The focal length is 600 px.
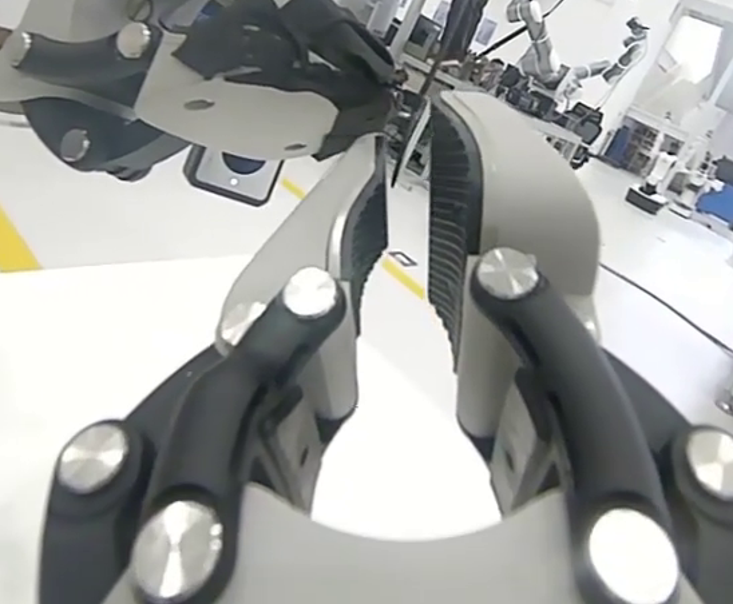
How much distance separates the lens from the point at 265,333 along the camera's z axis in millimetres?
86

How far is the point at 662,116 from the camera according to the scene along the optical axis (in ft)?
19.303

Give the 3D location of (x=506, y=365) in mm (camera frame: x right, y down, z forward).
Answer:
(19, 7, 84)

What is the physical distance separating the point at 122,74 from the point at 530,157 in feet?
0.286

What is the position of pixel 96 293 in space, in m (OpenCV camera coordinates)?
(-0.248, -0.017, 0.589)

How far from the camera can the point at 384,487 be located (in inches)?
21.49

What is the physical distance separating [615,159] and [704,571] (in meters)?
7.103

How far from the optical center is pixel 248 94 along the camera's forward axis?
0.116 meters

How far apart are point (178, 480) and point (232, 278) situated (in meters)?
0.659

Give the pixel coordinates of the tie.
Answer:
[396,171]

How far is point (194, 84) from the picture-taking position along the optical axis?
0.370ft

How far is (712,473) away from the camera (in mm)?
70

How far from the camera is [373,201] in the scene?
10.8cm

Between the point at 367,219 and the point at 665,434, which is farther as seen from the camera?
the point at 367,219

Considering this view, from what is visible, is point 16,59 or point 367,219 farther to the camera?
point 16,59

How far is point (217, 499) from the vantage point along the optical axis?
0.071 metres

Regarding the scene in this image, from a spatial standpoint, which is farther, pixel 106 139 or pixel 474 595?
pixel 106 139

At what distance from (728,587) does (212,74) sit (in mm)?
105
